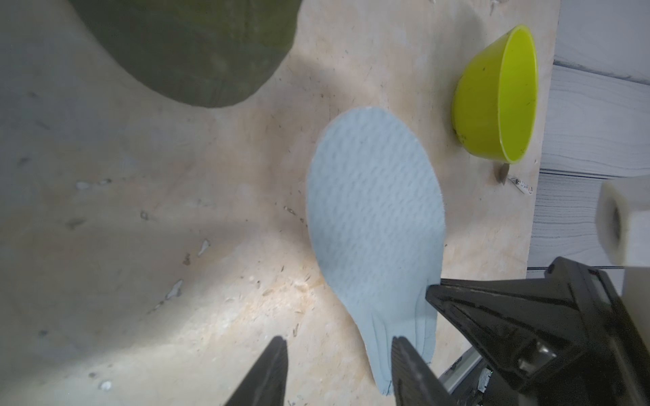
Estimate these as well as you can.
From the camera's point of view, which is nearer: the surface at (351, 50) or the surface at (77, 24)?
The surface at (77, 24) is the nearer one.

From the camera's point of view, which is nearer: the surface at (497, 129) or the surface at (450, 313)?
The surface at (450, 313) is the nearer one.

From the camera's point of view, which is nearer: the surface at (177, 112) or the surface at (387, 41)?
The surface at (177, 112) is the nearer one.

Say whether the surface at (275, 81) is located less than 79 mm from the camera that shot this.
nope

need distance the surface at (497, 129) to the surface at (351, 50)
About 140 mm apart.

